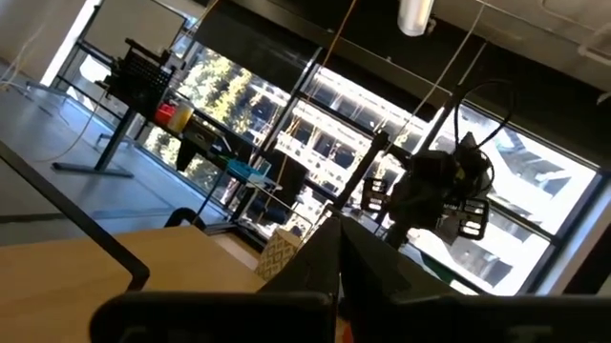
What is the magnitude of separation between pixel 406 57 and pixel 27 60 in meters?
3.834

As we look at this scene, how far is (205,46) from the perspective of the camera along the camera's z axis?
333.0cm

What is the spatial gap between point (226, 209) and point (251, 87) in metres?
1.319

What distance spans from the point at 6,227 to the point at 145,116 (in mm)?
918

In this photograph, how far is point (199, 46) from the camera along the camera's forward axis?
10.957 ft

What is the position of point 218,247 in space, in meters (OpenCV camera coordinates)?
(-0.168, 0.135, 0.574)

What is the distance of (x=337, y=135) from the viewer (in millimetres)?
3142

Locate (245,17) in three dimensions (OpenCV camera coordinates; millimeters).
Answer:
(-665, -1676, 3271)

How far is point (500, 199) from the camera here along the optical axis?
287.9 centimetres

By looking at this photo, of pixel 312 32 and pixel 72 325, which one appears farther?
pixel 312 32

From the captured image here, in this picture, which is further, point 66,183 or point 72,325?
point 66,183

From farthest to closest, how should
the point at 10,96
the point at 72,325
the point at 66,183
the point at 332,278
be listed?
the point at 10,96 → the point at 66,183 → the point at 72,325 → the point at 332,278

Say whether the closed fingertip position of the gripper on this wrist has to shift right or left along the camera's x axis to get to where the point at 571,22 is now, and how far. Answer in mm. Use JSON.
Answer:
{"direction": "right", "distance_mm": 1831}

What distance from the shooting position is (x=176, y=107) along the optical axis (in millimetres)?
2105

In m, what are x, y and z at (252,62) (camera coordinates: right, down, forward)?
(-0.591, -1.193, 3.267)

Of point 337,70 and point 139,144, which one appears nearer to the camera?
point 337,70

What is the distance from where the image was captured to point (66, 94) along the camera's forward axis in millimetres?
3347

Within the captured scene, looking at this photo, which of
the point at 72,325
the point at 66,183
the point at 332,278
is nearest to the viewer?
the point at 332,278

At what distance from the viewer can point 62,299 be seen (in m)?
0.280

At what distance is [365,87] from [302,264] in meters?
3.172

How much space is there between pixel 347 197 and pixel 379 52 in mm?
2071

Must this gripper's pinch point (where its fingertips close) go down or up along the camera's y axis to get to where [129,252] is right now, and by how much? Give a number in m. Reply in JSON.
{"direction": "down", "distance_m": 0.024}

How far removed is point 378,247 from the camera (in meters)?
0.080

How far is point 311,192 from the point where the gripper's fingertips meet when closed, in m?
3.047

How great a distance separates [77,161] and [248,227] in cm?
248.0

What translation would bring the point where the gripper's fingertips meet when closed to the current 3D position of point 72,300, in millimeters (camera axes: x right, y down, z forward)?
(-231, 99, 176)

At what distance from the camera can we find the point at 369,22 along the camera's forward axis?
2960 mm
